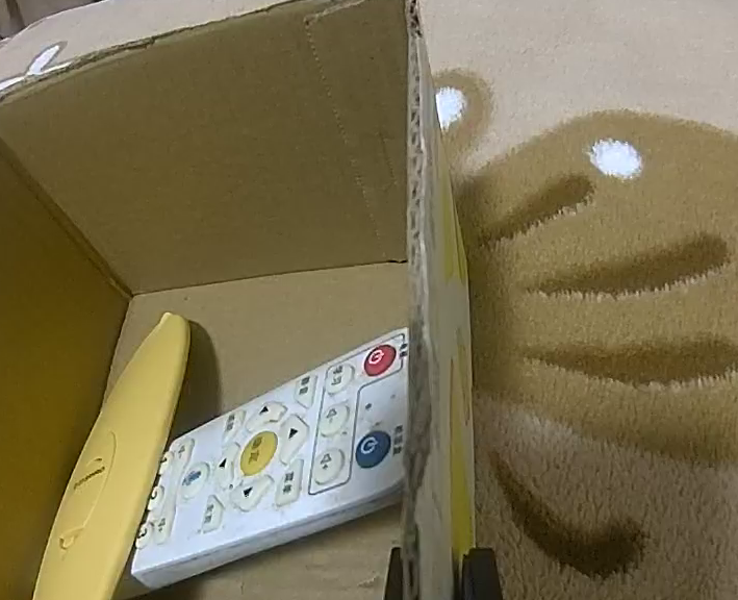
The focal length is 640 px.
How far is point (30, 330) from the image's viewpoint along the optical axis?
196 millimetres

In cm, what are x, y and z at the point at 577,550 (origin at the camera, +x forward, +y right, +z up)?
(15.9, 5.7, -6.8)

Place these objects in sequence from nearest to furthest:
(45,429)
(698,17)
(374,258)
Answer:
(45,429)
(374,258)
(698,17)

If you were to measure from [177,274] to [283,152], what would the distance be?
0.077 metres

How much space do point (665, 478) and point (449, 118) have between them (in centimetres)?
18.1

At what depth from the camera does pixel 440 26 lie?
334mm

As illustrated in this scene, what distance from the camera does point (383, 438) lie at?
0.123 m

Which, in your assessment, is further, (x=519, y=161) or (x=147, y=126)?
(x=519, y=161)

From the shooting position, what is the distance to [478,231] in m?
0.234

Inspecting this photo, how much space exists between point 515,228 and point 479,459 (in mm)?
91

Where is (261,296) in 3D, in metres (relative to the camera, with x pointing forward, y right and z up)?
(0.237, -0.040, 0.002)

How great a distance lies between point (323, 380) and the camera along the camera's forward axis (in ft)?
0.481

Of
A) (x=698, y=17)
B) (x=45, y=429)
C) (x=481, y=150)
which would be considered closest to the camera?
(x=45, y=429)

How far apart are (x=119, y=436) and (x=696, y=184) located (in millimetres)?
227

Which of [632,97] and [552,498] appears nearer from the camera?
[552,498]

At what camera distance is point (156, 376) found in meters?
0.200

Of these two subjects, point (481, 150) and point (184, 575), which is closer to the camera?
point (184, 575)

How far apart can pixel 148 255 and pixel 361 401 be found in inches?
5.31

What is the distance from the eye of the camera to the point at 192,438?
171mm

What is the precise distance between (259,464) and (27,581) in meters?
0.103

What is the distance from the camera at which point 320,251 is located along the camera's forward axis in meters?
0.229

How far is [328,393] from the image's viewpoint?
143 millimetres

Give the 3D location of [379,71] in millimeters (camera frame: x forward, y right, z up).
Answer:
(166, 2, 62)
